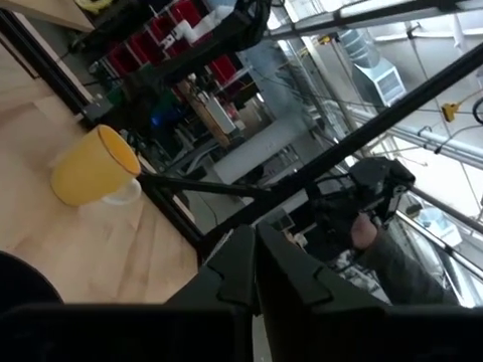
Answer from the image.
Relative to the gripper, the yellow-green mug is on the left.
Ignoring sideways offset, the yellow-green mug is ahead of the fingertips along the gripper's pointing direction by 31.5 centimetres.
